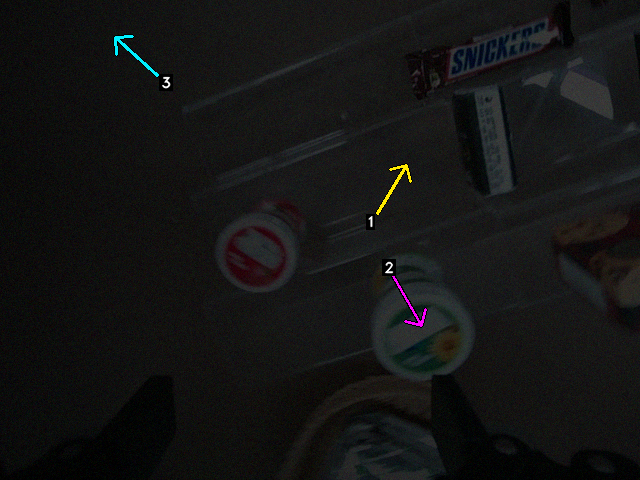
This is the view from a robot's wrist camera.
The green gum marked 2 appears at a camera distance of 243 mm.
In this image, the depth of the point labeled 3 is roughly 438 mm.
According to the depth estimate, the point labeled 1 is 446 mm from the camera.
